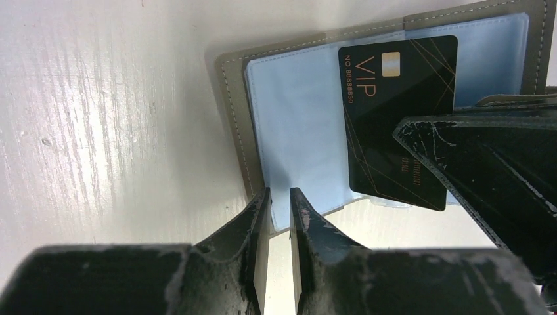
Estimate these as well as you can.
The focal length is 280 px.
point (502, 207) camera range	0.113 m.
camera depth of the credit card at (388, 92)	0.139 m.
the desk at (99, 131) depth	0.120 m.
depth order point (351, 126) vs point (20, 132) - farther	Point (351, 126).
measured depth of point (531, 190)	0.104 m.
the card holder at (232, 111) z-depth	0.138 m.
point (37, 163) observed depth	0.115 m.
